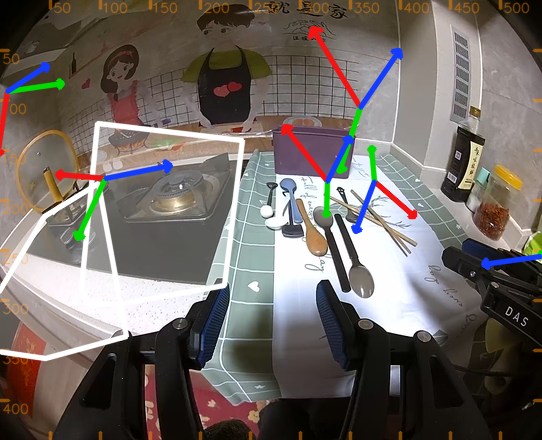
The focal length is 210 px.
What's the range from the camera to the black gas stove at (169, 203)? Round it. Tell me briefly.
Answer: Looks like 37 cm.
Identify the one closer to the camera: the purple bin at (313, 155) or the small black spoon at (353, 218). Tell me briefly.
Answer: The small black spoon is closest.
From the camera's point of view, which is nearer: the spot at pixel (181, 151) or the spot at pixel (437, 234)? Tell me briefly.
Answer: The spot at pixel (437, 234) is in front.
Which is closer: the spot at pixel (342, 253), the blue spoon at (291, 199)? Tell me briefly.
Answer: I'd say the spot at pixel (342, 253).
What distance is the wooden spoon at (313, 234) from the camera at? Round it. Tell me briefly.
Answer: The wooden spoon at (313, 234) sits about 31 cm away.
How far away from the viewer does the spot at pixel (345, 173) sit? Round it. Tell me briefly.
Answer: Close to 46 cm.
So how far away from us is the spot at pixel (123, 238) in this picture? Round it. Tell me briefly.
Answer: 32 cm, roughly.
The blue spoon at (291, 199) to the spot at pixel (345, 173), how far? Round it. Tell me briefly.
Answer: 17 cm or so.
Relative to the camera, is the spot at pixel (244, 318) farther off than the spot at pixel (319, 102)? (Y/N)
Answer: N
